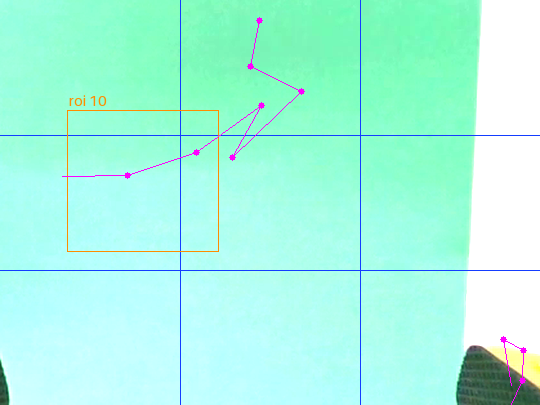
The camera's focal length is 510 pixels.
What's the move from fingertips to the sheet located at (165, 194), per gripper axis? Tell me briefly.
To get to the sheet located at (165, 194): 16mm left, 14mm up and 45mm forward.
